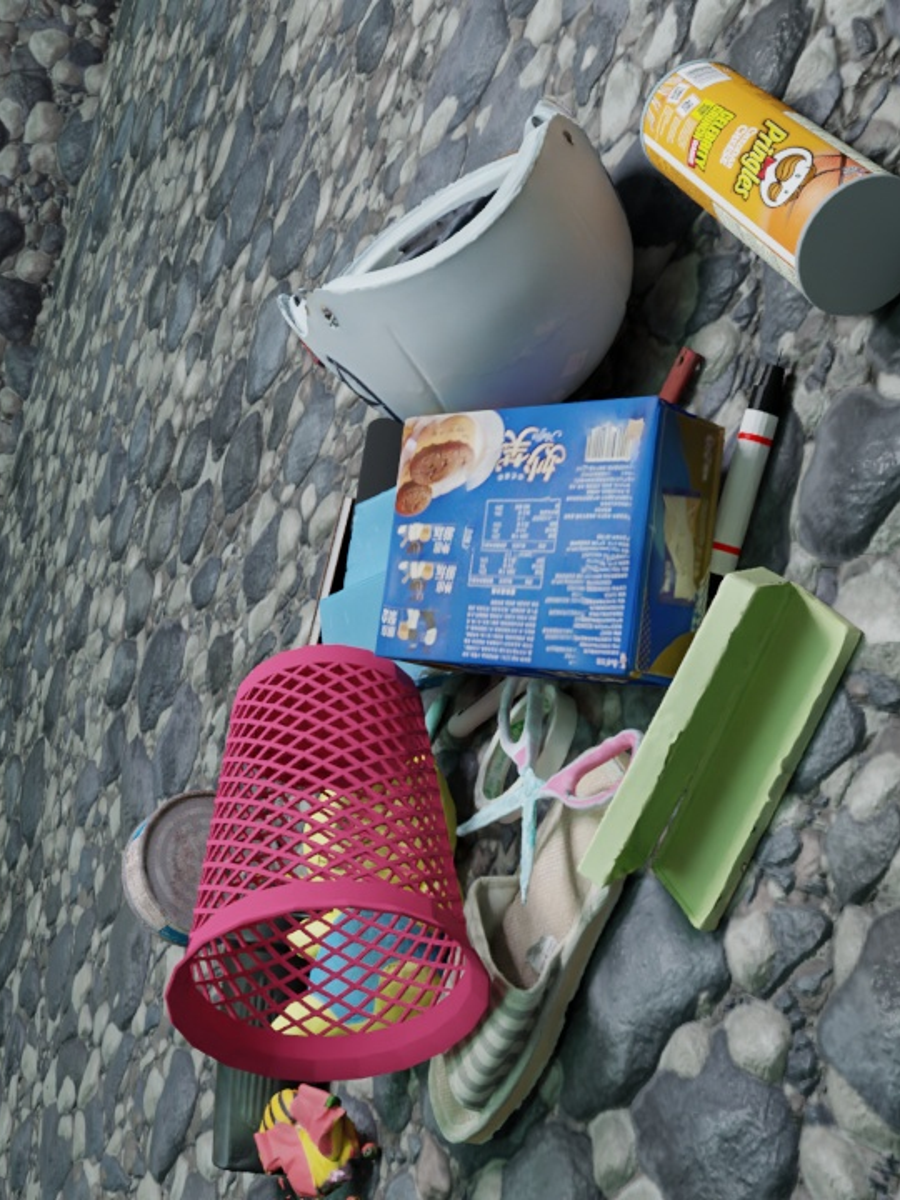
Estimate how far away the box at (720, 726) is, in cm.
81.9
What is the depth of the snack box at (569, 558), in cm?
90.5
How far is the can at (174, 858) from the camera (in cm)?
132.5
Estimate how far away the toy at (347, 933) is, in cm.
107.4
